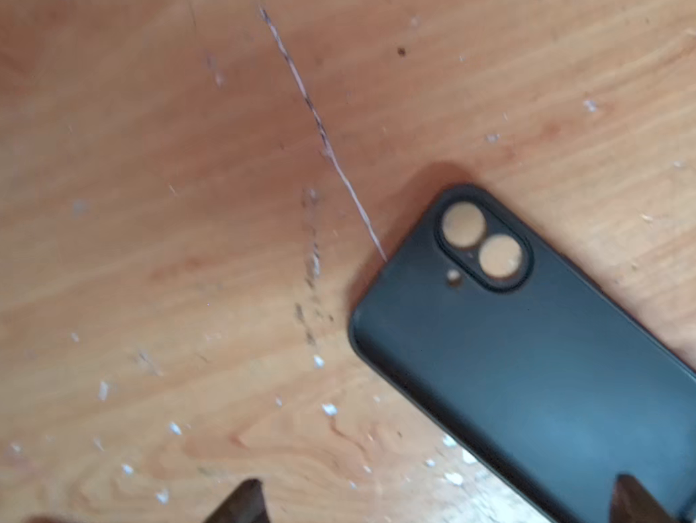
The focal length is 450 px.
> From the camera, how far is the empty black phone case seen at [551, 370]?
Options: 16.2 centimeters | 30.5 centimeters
16.2 centimeters
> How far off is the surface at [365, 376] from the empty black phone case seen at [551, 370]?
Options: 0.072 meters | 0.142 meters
0.072 meters
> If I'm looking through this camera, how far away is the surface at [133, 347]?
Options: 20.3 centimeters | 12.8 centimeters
20.3 centimeters
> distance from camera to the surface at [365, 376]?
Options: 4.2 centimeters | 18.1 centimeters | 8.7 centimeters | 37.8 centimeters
18.1 centimeters
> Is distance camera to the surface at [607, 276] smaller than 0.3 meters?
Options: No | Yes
Yes
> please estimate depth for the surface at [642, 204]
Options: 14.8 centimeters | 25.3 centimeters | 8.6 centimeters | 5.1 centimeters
14.8 centimeters
